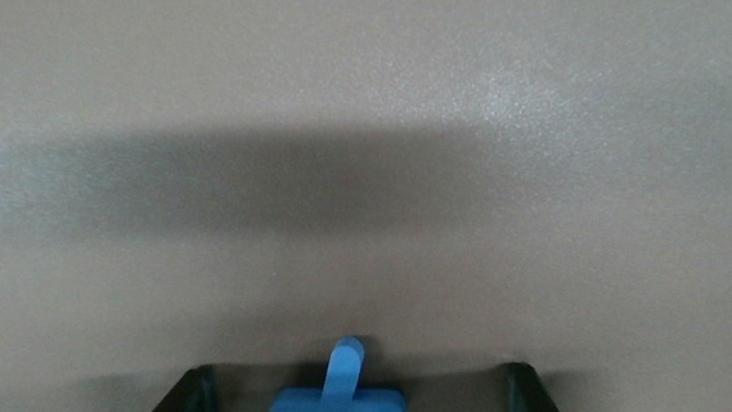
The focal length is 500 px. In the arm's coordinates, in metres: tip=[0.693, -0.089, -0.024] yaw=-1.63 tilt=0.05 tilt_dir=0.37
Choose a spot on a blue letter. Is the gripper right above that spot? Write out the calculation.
Blue letter: at (336, 408)
Going straight down, the gripper lands at: (362, 375)
Offset right in the image ≈ -0.005 m
Offset up in the image ≈ 0.003 m
Image right, in the arm's axes = (cos(yaw), sin(yaw)) = (cos(-1.63), sin(-1.63)) = (-0.059, -0.998)
Image up, in the arm's axes = (-sin(yaw), cos(yaw)) = (0.998, -0.059)
Move = offset right · image right + offset up · image up = -0.005 · (-0.059, -0.998) + 0.003 · (0.998, -0.059) = (0.003, 0.005) m
Target = tip + move = (0.693, -0.089) + (0.003, 0.005) = (0.696, -0.084) m
Length of the move = √(0.003² + 0.005²) = 0.006 m
Lined up (within 0.02 m)? 0.006 < 0.02, so yes
